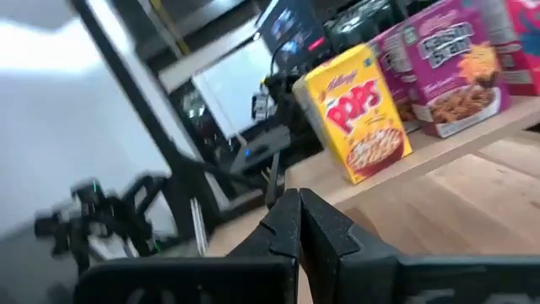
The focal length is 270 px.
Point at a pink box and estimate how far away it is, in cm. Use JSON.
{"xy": [510, 16], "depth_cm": 24.9}
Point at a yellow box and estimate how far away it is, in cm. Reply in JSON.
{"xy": [342, 93], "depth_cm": 27.0}
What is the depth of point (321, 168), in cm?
39.1
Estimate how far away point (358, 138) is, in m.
0.278
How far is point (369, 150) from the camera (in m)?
0.281
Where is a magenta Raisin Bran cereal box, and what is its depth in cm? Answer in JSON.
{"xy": [461, 91], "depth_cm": 26.8}
